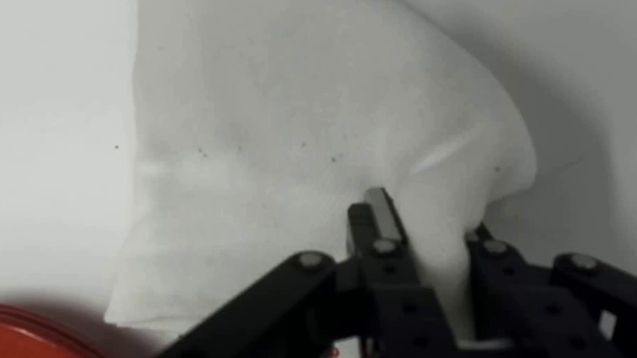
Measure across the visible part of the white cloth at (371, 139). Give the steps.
Physical size ~ 15.5 cm
Edge pixels: (135, 117), (534, 155)
Size in pixels = sqrt((534 - 135)**2 + (155 - 117)**2) = 401 px
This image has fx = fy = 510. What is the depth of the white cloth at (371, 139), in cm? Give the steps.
Distance = focal length * physical size / size in pixels = 510 * 15.5 / 401 = 19.7 cm
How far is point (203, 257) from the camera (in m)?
0.215
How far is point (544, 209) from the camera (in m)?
0.173
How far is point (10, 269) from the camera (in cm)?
25.7
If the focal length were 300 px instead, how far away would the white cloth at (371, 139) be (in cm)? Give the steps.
Distance = focal length * physical size / size in pixels = 300 * 15.5 / 401 = 11.6 cm
